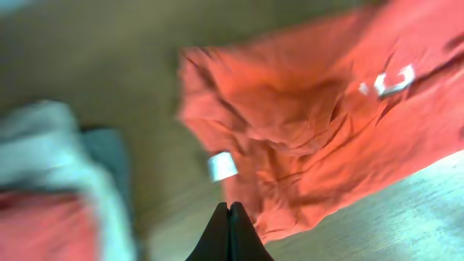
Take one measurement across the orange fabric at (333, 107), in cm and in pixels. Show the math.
Real size ≈ 24.6 cm
Opposite edges: (313, 22), (355, 200)
Size in pixels = √((355 − 313)² + (200 − 22)²) = 183 px
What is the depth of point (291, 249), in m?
0.335
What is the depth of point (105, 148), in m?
0.325
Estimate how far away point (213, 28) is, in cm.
32.3
